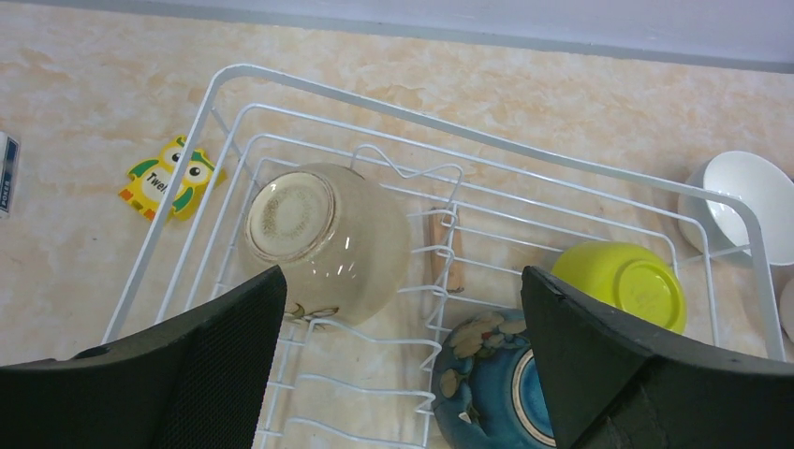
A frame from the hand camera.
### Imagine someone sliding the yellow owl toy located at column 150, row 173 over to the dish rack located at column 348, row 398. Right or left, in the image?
Right

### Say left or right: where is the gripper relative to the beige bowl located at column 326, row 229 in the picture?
Right

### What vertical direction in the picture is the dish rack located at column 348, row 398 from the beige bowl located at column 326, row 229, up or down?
Down

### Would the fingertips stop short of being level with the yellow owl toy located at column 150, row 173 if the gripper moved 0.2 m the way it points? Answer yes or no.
No

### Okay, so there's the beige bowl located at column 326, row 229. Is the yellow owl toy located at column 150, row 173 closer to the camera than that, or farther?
Farther

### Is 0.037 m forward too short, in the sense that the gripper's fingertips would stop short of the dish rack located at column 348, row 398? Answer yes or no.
No

